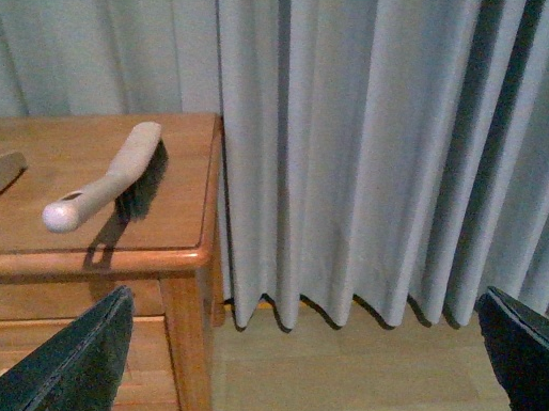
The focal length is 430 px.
the point at (403,66) farther than the hand brush at pixel (103,187) by (cm): 36.3
